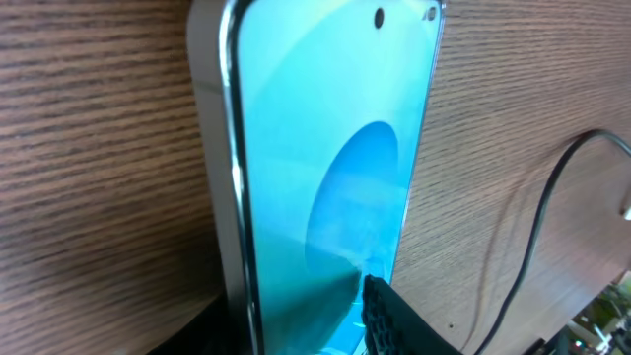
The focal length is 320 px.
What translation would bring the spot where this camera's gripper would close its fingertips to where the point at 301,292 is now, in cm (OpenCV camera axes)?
(-0.3, -0.4, -1.3)

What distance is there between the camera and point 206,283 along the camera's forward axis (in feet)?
0.287

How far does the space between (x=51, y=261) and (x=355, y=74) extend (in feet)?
0.241

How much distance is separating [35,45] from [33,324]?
0.058m

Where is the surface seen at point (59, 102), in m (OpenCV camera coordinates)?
(-0.044, -0.013, 0.054)

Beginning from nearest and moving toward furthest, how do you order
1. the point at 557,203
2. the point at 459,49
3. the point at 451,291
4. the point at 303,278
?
the point at 303,278, the point at 459,49, the point at 451,291, the point at 557,203

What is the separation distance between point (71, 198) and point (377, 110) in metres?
0.067

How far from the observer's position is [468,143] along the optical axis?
127 mm

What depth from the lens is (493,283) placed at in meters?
0.221

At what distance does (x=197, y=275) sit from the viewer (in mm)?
85

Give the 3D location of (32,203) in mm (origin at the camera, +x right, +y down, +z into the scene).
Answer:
(-52, 5, 58)

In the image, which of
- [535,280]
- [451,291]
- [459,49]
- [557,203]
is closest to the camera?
[459,49]

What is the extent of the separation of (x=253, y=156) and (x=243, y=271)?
27mm

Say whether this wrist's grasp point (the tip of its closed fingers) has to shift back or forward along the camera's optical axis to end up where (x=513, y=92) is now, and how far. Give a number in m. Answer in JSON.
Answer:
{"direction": "forward", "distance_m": 0.034}

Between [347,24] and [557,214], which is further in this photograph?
[557,214]

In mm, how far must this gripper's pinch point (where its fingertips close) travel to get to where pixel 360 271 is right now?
17

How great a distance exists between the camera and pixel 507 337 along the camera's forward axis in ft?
1.074

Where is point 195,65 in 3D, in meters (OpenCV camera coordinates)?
(-0.021, -0.020, 0.056)

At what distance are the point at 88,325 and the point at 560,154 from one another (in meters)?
0.231

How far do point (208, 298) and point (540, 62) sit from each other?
15.4 centimetres

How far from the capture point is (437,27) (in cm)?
7.9

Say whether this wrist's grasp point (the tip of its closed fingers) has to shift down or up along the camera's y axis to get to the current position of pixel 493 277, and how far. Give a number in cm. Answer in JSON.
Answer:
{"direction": "down", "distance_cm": 3.3}

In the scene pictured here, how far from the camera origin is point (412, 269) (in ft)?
0.485

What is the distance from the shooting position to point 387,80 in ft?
0.246

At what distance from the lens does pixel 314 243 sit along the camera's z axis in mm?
79
